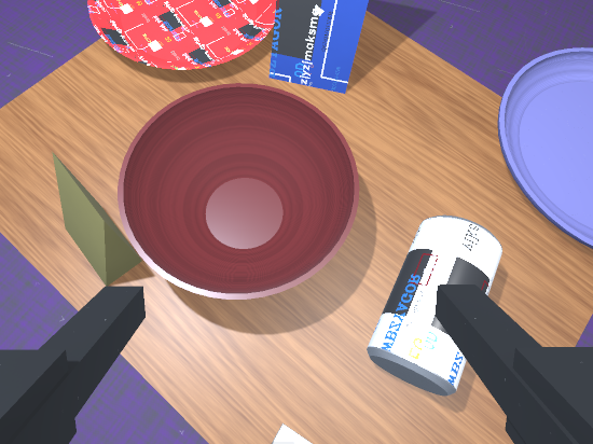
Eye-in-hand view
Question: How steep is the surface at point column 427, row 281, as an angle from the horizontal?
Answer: about 32°

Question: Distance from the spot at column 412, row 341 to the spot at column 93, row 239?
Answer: about 9.5 inches

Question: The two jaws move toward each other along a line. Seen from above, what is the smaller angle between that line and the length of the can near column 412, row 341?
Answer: about 62°

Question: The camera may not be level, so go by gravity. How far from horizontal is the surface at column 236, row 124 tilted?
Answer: about 51°

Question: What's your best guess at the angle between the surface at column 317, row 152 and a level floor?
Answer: about 54°

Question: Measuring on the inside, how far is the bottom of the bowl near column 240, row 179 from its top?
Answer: about 2.5 inches

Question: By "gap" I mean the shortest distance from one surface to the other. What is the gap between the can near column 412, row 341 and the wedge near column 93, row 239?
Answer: about 7.7 inches

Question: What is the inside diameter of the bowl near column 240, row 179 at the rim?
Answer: about 6.8 inches

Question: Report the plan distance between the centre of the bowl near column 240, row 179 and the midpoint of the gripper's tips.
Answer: about 4.7 inches

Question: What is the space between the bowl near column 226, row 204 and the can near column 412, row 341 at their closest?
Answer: about 2.3 inches

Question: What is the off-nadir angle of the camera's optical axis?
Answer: about 21°

